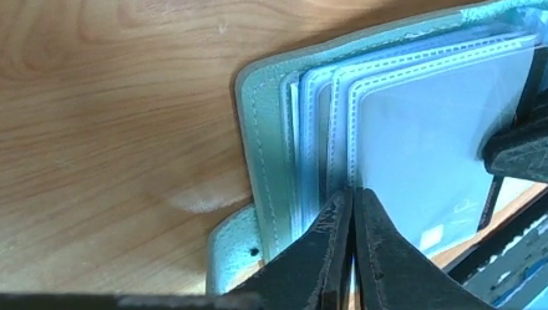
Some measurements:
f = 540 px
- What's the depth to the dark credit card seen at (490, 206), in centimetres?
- about 18.7 cm
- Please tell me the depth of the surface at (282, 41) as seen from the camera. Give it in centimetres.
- about 11.5 cm
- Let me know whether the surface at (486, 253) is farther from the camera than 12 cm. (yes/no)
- yes
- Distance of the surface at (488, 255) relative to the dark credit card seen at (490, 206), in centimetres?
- about 11.4 cm
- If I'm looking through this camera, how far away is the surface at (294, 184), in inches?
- about 5.4 in
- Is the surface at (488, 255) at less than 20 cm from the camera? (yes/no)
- no
